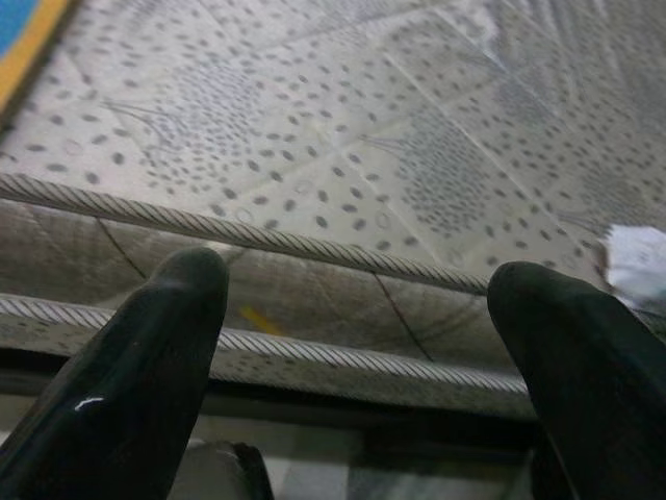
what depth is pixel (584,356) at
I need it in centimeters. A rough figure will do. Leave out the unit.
7
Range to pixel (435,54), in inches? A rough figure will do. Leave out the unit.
14
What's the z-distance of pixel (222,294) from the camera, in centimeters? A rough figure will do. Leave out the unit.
9
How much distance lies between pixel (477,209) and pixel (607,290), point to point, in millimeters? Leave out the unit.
102
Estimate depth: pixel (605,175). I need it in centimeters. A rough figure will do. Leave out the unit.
34
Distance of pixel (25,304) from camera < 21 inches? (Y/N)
Y
